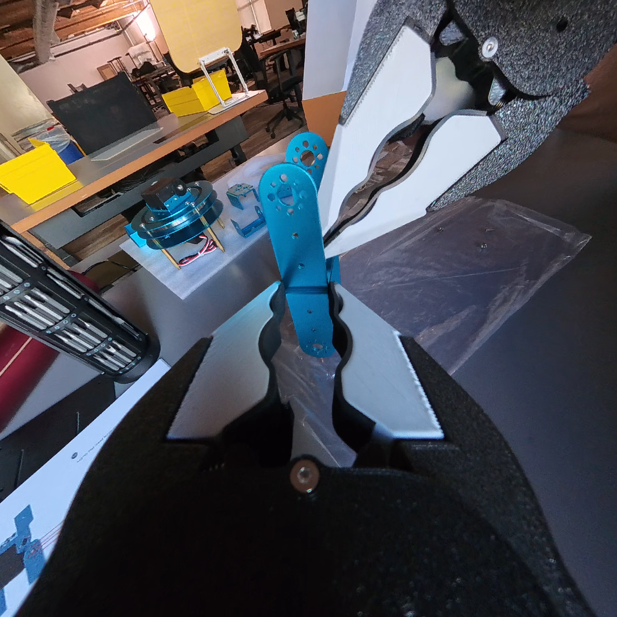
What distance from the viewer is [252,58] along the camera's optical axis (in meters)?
2.849

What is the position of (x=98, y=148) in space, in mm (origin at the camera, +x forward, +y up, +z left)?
(1517, 939, 1230)

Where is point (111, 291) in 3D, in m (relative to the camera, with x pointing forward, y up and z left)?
(0.400, 0.026, 0.304)

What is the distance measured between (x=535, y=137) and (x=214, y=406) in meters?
0.167

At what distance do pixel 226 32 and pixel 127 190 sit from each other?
739 mm

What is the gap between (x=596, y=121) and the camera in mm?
327

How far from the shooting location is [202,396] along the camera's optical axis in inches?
2.83

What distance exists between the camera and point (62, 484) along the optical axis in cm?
21.3

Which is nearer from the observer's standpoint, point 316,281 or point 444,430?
point 444,430

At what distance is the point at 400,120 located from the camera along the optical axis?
115 mm

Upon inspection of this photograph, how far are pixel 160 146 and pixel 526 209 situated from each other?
120.7 cm

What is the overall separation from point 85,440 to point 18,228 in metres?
1.043

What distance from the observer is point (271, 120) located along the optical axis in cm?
337.5

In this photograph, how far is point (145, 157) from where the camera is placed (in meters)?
0.977

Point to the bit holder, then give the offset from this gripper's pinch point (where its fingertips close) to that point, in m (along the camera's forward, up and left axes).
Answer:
(57, 320), offset (0.054, -0.024, 0.201)

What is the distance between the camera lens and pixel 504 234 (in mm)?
260

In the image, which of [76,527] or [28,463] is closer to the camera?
[76,527]

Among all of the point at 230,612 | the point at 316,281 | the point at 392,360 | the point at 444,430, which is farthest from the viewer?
the point at 316,281
